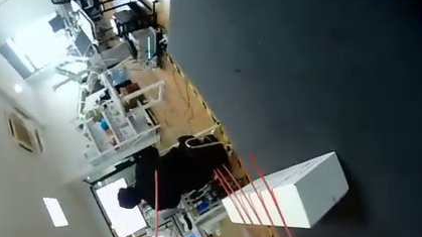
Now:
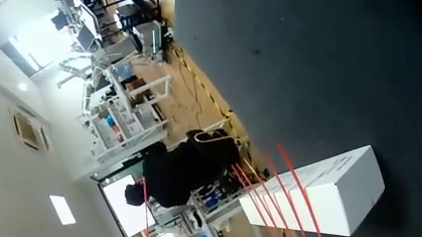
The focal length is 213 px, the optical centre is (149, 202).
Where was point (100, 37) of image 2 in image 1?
[96, 43]
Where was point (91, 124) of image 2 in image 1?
[84, 127]
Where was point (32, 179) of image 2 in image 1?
[26, 180]
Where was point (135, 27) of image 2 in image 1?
[131, 33]
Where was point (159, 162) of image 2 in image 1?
[151, 165]
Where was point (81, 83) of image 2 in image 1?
[76, 86]
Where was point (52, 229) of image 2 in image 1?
[45, 231]
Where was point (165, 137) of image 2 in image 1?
[158, 142]
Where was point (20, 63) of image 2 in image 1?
[16, 64]
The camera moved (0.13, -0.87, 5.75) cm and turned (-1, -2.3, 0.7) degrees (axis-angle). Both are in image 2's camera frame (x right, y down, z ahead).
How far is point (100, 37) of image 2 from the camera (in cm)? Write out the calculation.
Match in image 1: (96, 43)
Lens distortion: too large to triangulate
Estimated depth ~ 163.5 cm
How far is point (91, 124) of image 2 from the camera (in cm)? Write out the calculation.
Match in image 1: (84, 127)
Lens distortion: too large to triangulate
Estimated depth ~ 452.4 cm
